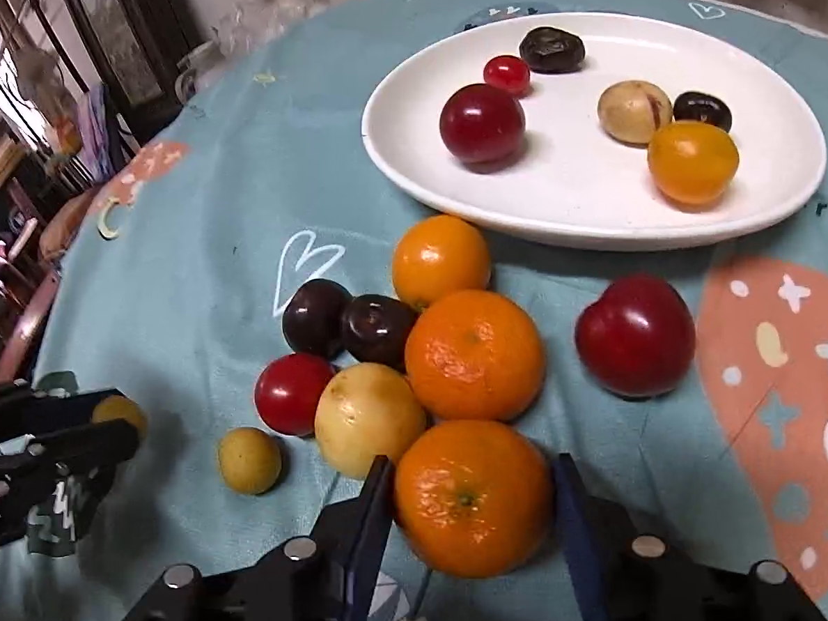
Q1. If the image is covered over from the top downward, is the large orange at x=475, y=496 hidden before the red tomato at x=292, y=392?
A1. no

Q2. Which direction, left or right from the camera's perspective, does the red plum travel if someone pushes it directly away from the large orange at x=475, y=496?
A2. right

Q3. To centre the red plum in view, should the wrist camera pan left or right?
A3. right

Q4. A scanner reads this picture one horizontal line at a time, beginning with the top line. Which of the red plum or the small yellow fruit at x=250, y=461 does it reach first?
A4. the red plum

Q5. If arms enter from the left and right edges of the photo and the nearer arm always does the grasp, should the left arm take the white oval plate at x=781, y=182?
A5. no

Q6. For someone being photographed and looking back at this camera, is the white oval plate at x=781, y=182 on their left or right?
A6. left

